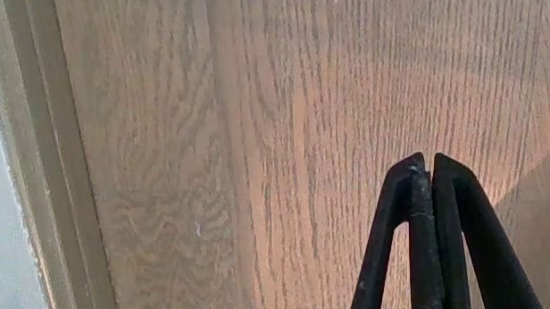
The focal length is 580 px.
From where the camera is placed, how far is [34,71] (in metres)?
0.46

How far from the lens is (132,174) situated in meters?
0.53

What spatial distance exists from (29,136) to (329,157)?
0.728ft

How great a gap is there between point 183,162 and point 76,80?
0.337 ft

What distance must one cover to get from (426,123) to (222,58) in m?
0.17

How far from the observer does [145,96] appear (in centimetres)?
49.9

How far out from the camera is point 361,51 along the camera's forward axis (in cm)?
46.1

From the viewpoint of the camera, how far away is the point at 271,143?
49.8 centimetres

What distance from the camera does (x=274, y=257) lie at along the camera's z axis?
1.760ft

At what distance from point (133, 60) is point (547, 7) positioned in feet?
1.06

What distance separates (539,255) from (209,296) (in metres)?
0.31

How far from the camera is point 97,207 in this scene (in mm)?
542

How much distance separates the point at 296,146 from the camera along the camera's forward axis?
496 millimetres

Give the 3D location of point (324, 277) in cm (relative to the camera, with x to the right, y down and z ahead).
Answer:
(4.6, 11.4, 53.5)

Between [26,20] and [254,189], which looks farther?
[254,189]

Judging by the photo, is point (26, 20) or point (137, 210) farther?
point (137, 210)

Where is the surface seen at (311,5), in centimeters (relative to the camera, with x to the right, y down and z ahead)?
(2.9, -11.2, 45.5)

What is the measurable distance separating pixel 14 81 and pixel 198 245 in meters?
0.20

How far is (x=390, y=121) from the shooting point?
477 millimetres

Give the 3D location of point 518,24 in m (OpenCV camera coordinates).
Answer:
(0.185, -0.100, 0.432)

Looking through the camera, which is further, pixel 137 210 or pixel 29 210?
pixel 137 210
